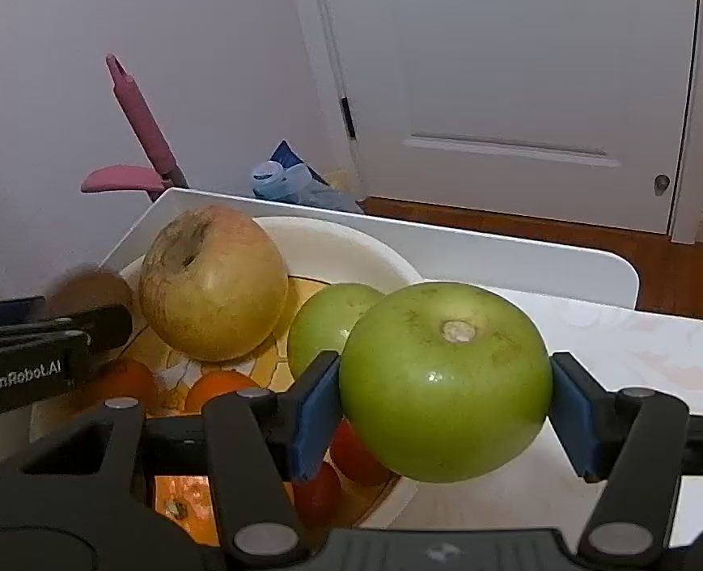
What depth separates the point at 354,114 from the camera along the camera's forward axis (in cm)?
140.4

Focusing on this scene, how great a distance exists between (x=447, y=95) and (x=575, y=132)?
28.9cm

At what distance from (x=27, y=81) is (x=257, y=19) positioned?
0.56 m

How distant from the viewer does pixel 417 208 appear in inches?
60.27

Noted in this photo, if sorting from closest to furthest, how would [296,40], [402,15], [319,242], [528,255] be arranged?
1. [528,255]
2. [319,242]
3. [402,15]
4. [296,40]

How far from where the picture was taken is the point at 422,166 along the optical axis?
144.0cm

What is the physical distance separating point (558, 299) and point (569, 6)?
92.1 centimetres

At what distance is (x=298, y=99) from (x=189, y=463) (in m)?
1.31

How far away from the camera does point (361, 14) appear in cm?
119.0

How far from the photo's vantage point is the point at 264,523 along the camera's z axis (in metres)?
0.07

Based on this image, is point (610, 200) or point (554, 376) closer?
point (554, 376)

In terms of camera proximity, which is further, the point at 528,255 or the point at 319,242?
the point at 319,242

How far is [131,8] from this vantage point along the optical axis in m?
0.84

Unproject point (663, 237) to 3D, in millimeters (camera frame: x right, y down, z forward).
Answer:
(733, -105, 1286)

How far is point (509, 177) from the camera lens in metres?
1.35

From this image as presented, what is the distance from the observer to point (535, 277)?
28.3cm

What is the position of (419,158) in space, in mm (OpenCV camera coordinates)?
(161, -306, 1422)

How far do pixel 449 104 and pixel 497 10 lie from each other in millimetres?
264

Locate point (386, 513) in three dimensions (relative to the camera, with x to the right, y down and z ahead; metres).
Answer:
(0.010, 0.081, 0.204)

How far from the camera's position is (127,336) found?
248 millimetres

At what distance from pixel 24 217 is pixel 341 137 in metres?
0.87

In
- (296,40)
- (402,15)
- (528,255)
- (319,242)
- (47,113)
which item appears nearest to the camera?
(528,255)

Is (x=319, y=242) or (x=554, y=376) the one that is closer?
(x=554, y=376)
